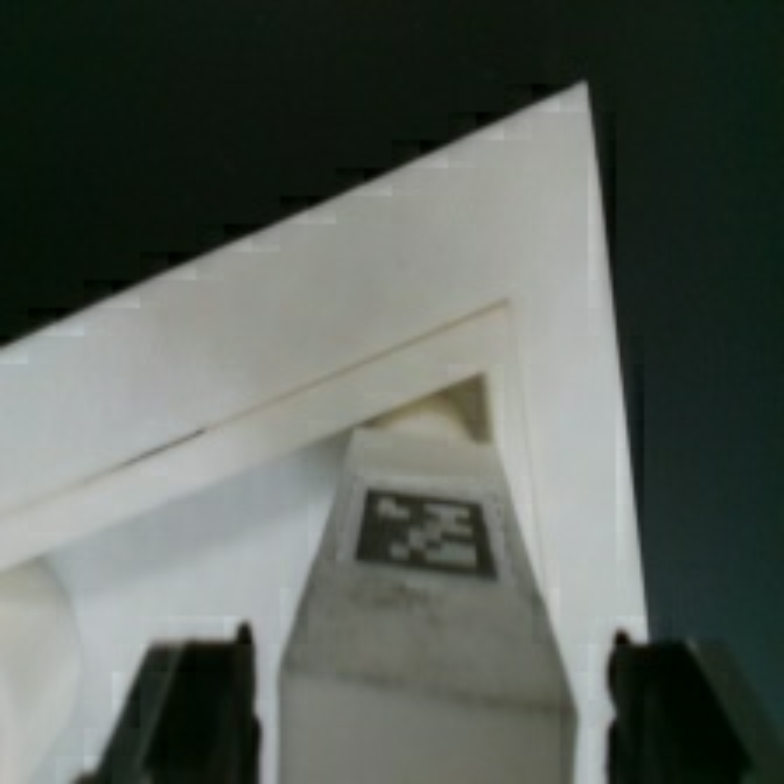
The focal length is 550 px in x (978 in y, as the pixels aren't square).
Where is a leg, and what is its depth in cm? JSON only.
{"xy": [432, 561], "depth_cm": 7.9}
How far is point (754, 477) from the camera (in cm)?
14.5
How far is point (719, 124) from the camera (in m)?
0.137
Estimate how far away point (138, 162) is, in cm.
14.3
